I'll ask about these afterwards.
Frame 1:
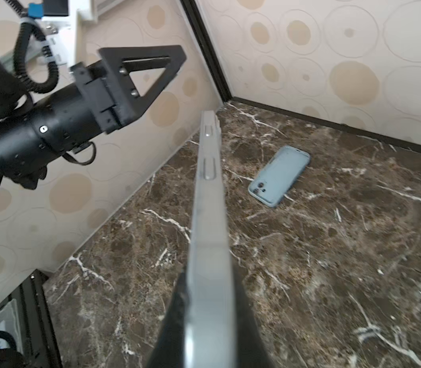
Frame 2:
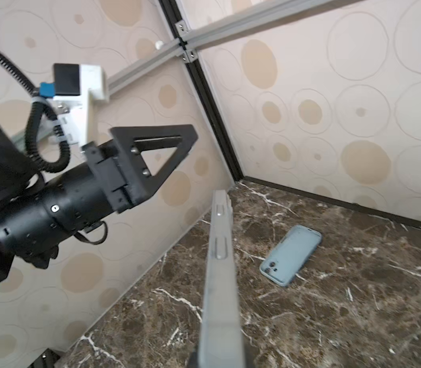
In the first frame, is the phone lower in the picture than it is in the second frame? no
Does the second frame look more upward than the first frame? yes
